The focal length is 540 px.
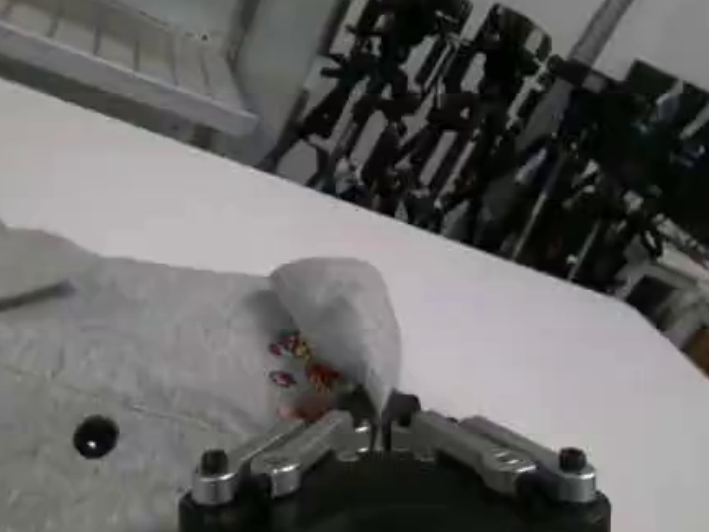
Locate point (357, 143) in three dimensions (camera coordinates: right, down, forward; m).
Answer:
(0.006, -0.239, 1.059)

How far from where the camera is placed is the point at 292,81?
31.52 inches

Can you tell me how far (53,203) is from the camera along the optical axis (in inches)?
12.64

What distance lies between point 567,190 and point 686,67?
3.197 feet

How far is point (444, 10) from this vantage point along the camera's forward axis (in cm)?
93.4

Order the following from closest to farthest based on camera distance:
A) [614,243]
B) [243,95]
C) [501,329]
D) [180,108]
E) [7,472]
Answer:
[7,472] → [501,329] → [180,108] → [243,95] → [614,243]

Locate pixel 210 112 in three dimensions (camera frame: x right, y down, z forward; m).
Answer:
(-0.221, -0.235, 0.823)

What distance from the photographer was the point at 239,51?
1.088m

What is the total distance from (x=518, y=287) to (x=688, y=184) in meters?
1.313

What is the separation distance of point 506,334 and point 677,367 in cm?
31.6

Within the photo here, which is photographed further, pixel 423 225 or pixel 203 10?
pixel 423 225

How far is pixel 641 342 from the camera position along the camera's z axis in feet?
2.203

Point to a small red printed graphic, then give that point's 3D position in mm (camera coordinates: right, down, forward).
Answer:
(297, 364), at (-31, 52, 287)

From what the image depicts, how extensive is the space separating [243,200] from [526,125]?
1.174 metres

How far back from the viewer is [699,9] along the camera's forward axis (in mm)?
1806

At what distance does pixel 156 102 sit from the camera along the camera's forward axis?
2.602ft

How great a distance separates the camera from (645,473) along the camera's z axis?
15.91 inches

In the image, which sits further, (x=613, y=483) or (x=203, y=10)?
(x=203, y=10)
